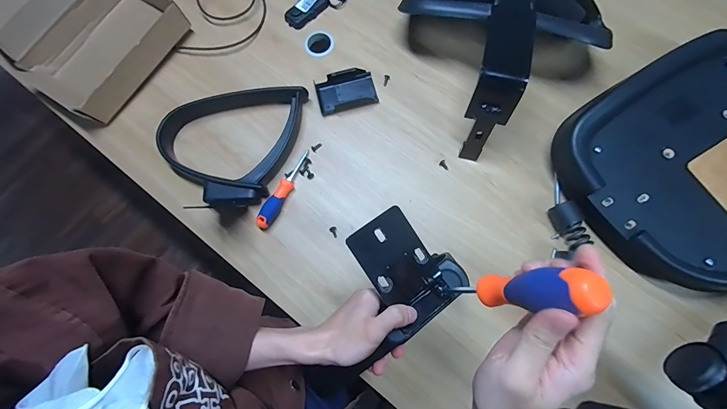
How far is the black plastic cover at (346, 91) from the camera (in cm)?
71.9
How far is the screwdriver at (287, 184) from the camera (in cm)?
66.9
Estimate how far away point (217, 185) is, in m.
0.664
